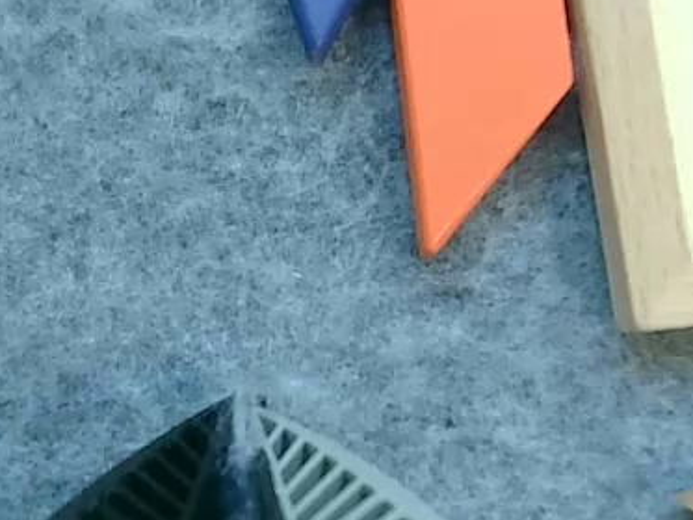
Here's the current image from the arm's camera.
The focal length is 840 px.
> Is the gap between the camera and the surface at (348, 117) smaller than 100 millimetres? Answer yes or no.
No
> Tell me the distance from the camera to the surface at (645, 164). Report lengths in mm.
Around 131 millimetres
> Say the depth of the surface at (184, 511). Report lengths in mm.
Around 98 millimetres
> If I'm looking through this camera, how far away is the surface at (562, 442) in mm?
Around 129 millimetres
